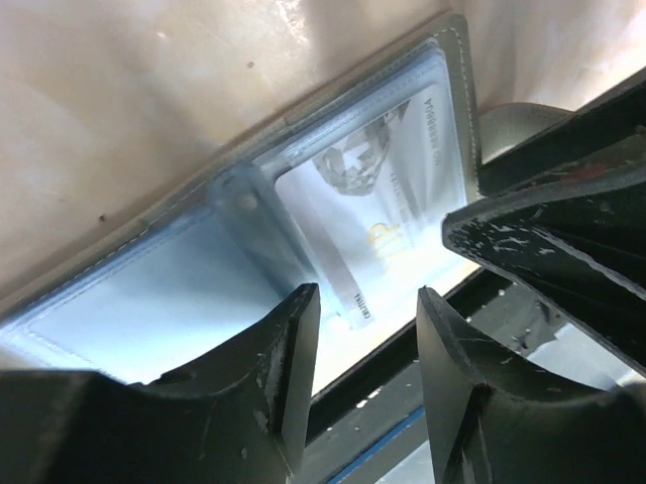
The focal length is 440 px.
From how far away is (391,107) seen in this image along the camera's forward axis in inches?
4.91

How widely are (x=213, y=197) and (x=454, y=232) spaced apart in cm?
7.4

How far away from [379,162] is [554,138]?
0.06 metres

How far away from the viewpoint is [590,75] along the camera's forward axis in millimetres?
164

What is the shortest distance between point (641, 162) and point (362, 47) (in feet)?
0.23

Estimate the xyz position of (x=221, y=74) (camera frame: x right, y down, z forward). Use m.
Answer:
(-0.023, -0.039, 0.102)

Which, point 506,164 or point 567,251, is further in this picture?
point 506,164

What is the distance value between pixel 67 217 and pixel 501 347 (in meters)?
0.10

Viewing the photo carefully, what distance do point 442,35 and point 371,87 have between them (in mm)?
26

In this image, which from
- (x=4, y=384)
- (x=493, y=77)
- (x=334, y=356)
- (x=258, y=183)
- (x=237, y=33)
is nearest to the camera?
(x=4, y=384)

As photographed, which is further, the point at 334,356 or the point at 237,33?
the point at 334,356

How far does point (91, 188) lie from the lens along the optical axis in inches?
4.13

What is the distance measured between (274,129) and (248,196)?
0.02 m

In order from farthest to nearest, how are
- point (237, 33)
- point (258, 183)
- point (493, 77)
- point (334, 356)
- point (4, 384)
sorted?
point (334, 356)
point (493, 77)
point (258, 183)
point (237, 33)
point (4, 384)

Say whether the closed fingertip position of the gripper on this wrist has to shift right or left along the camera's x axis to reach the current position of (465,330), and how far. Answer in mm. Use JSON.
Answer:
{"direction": "right", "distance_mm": 19}

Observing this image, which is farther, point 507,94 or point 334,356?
point 334,356

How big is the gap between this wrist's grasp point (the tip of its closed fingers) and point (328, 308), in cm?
2.1

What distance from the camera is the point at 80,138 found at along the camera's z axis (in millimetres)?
97

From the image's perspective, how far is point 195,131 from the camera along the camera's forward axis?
108 mm

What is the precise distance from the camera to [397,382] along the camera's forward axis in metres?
0.25

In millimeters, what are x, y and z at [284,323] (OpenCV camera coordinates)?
(-9, 20, 107)

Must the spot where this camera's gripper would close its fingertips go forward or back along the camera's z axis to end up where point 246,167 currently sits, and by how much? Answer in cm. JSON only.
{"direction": "back", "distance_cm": 3.1}

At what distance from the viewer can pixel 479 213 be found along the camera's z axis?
126mm

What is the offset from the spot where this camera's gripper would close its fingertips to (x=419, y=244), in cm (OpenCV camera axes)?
(2.2, -1.8, 1.5)

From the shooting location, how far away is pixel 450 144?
0.14m

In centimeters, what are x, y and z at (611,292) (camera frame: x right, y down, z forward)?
(7.9, 1.4, 11.1)

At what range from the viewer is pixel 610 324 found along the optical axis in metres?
0.11
